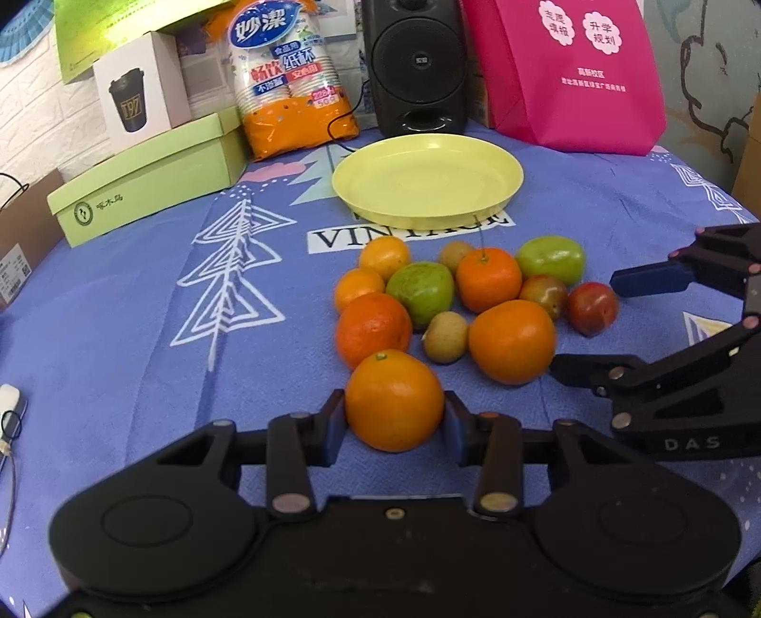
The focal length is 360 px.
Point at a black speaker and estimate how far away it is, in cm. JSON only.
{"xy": [416, 52], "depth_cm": 36.1}
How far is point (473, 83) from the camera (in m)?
0.454
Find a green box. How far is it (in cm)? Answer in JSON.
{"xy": [202, 157], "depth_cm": 35.5}
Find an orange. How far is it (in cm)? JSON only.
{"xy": [395, 395], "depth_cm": 12.9}
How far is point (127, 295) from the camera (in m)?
0.260
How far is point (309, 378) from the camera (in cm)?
19.4
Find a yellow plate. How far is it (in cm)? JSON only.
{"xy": [426, 181], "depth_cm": 35.3}
